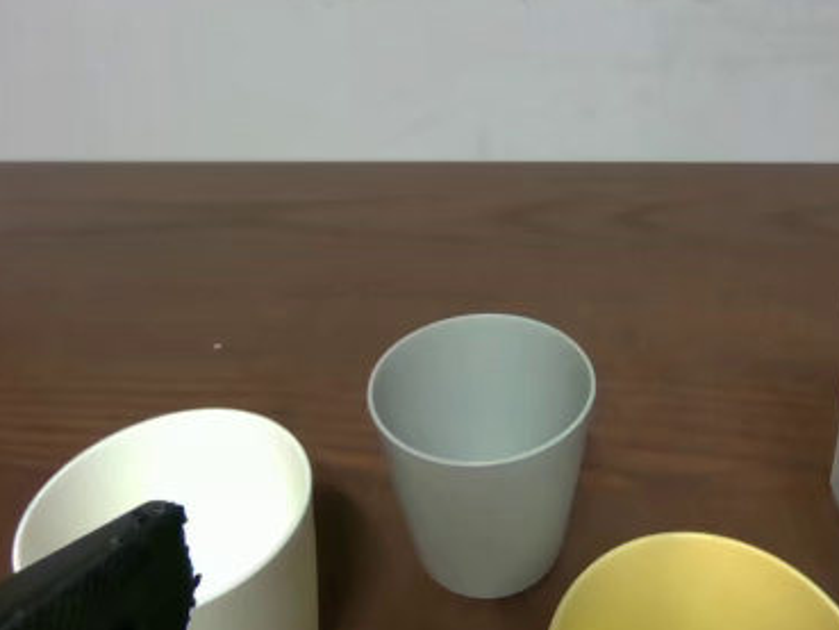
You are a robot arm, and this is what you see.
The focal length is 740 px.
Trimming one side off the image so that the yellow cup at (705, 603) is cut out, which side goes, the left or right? right
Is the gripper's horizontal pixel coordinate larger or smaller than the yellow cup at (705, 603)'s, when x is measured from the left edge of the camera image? smaller
